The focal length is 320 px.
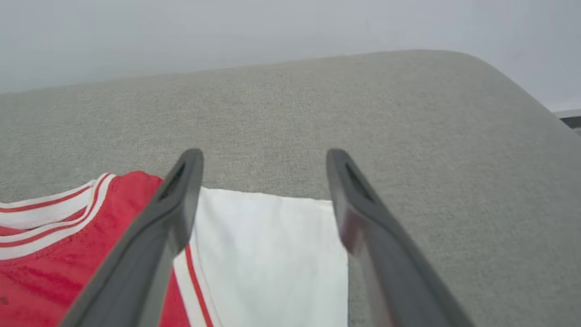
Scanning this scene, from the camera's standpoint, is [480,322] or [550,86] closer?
[480,322]

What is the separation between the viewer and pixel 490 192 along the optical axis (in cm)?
25.5

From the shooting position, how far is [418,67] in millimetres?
400

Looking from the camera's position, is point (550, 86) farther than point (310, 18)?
Yes

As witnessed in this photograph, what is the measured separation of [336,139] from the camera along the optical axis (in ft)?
0.965

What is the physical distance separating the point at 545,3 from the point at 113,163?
750 millimetres

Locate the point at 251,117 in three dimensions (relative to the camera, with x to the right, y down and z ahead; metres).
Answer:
(-0.041, -0.048, 0.321)

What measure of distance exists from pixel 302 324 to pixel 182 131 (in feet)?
0.670

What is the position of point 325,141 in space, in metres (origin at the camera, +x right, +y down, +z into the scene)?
(0.032, -0.021, 0.293)

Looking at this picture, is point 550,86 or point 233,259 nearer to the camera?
point 233,259

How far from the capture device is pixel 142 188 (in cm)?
23.2

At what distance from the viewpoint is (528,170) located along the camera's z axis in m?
0.271

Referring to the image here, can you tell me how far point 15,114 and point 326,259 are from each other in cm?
40.1

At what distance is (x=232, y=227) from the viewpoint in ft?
0.744

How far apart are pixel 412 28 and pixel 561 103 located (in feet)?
1.408

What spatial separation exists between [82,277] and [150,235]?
16.7 centimetres

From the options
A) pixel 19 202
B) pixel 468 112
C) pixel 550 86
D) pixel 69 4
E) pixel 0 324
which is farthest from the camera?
pixel 550 86

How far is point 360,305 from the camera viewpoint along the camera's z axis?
0.199 metres

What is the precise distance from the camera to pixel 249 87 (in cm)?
36.9

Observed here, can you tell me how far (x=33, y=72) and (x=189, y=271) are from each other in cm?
58.5

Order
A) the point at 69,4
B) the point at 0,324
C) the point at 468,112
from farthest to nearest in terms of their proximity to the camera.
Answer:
the point at 69,4 > the point at 468,112 > the point at 0,324

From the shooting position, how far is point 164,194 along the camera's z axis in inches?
3.38

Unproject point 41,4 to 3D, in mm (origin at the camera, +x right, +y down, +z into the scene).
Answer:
(-410, -262, 459)
